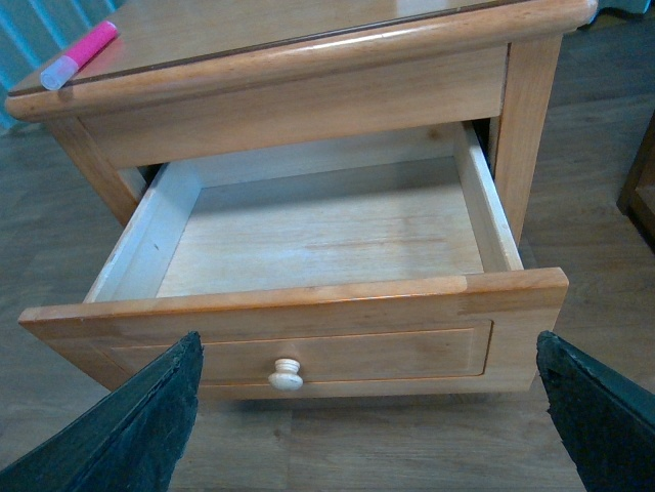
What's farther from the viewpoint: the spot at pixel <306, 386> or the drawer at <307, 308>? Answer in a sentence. Between the spot at pixel <306, 386> and the drawer at <307, 308>, the more distant from the lens is the spot at pixel <306, 386>.
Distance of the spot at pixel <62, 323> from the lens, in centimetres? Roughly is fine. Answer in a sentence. The estimated depth of the spot at pixel <62, 323> from the camera is 29 centimeters.
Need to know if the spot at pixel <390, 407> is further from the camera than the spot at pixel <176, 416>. Yes.
